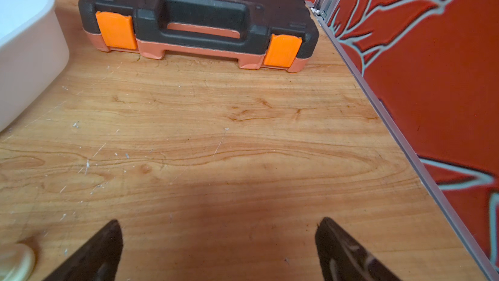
From the tips of the fingers, how far is it to the white storage box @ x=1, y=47 in inches? -> 7.7
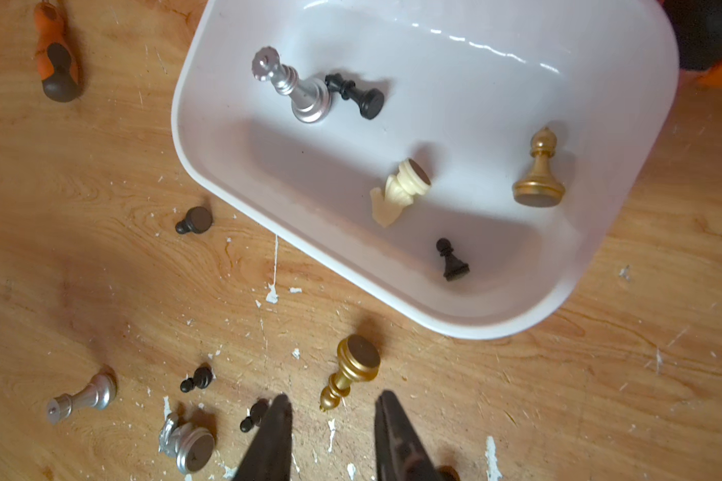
From the tips of the fingers, how far is it to the gold pawn @ x=357, y=354 in inches? -> 5.0
